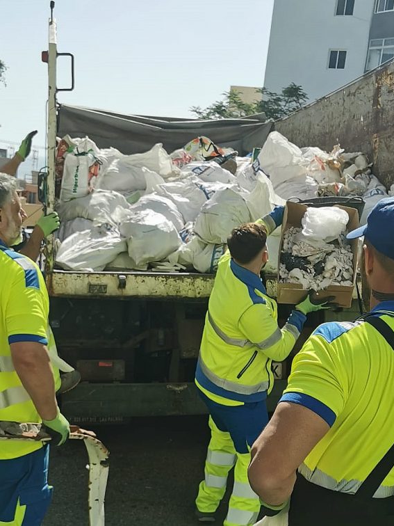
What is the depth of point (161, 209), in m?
4.37
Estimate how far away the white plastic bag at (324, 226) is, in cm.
361.7
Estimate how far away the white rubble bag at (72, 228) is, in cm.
421.1
